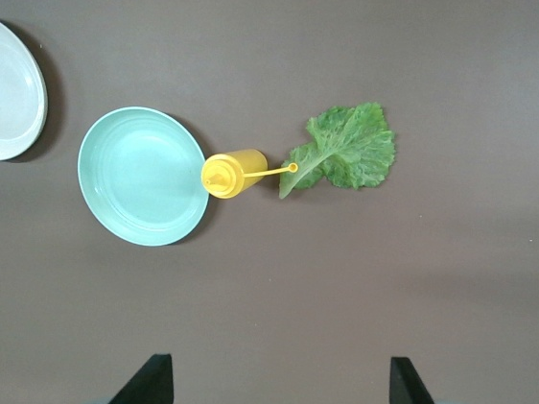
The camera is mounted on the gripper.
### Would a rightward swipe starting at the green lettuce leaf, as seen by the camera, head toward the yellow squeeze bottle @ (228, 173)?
no

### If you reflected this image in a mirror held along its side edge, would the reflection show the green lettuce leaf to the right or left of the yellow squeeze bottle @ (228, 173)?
left

